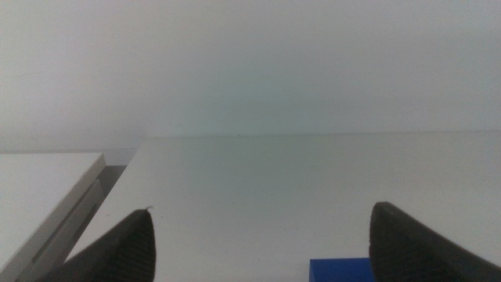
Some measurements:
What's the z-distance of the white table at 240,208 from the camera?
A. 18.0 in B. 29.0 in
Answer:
A
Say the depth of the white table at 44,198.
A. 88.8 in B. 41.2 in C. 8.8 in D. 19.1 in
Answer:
D
